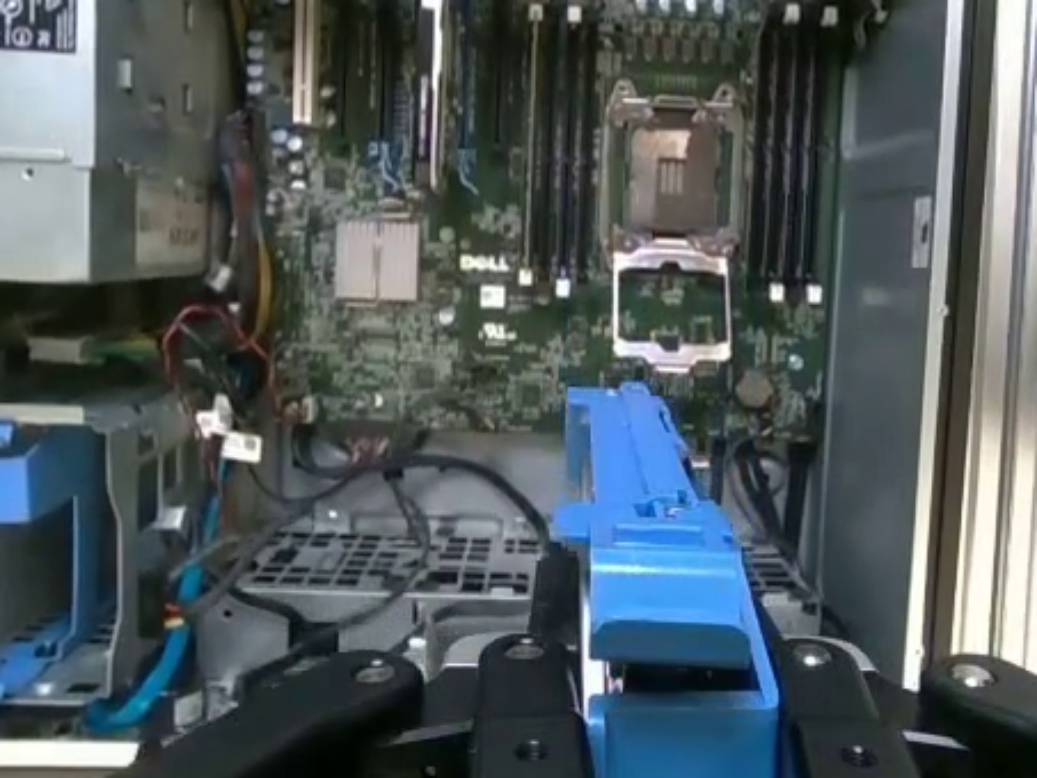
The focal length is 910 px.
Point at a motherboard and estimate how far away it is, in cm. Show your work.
Position in the image: (550, 115)
Opposite edges: (268, 156), (834, 156)
Size in the image = 834 - 268 = 566 px
Physical size ≈ 30.9 cm
Distance from the camera = focal length * physical size / size in the image = 910 * 30.9 / 566 = 49.7 cm
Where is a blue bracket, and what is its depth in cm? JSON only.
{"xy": [683, 751], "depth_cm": 10.5}
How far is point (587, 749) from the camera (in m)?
0.094
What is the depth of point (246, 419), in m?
0.465
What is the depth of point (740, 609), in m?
0.112
